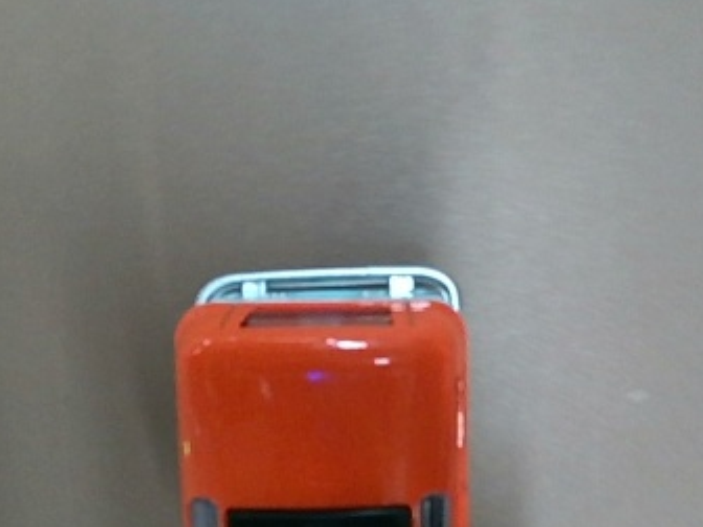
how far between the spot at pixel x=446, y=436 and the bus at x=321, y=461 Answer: 0.8 inches
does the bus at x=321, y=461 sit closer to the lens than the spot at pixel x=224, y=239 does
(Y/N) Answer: Y
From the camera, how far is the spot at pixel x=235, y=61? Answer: 7.0 inches
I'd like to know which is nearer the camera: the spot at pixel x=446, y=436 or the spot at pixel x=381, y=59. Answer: the spot at pixel x=446, y=436
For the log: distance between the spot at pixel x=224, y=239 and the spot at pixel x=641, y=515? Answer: 4.5 inches
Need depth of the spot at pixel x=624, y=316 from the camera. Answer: 7.0 inches
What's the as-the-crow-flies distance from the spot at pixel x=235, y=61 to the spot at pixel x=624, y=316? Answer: 4.0 inches
